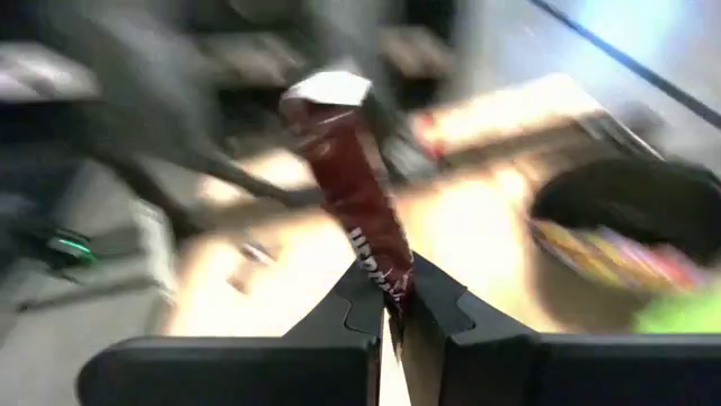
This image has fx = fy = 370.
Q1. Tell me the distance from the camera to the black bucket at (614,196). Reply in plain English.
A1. Depth: 41.3 centimeters.

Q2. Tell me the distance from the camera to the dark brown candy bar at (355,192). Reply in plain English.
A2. Depth: 7.3 centimeters.

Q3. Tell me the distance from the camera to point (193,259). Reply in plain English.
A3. Depth: 62.4 centimeters.

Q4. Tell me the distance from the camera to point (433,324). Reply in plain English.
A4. Depth: 6.5 centimeters.

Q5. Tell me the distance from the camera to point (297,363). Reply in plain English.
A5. Depth: 3.4 centimeters.

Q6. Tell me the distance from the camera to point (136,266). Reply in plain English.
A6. Depth: 65.5 centimeters.

